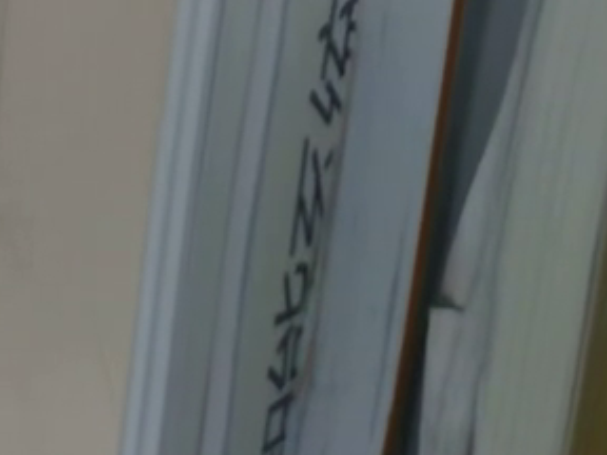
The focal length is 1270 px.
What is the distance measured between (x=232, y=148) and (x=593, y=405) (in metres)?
0.067

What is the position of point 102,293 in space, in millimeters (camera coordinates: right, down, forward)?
(-29, 10, 185)

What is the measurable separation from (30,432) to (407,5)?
0.289 feet

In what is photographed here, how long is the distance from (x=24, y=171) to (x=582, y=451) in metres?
0.094

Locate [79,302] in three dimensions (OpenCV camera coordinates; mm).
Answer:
(-33, 11, 188)

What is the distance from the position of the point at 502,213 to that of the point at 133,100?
2.30 inches

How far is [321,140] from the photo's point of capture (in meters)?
0.195

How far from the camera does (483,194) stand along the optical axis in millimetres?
197

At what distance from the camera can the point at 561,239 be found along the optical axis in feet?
0.616

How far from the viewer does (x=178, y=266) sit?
17.0cm

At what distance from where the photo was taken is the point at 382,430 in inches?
7.89

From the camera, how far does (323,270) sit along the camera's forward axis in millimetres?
203

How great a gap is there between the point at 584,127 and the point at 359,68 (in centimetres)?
3.7

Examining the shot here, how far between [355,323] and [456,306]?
0.016 metres

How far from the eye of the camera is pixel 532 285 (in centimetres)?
19.0

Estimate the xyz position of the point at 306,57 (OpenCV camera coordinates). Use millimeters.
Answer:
(0, -25, 185)

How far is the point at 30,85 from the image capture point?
19.1 centimetres

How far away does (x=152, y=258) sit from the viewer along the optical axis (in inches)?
6.68
